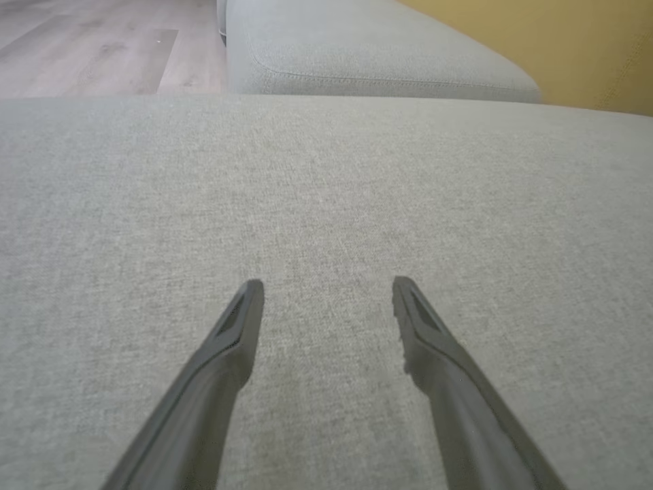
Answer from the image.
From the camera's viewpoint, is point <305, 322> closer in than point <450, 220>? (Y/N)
Y
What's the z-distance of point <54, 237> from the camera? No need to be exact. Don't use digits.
One hundred forty-one millimetres
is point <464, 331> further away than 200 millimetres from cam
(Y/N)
N
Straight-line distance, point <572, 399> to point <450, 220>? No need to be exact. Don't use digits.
Ninety-five millimetres
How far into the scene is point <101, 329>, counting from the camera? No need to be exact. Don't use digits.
One hundred twelve millimetres
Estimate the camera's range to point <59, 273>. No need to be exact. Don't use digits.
One hundred twenty-seven millimetres
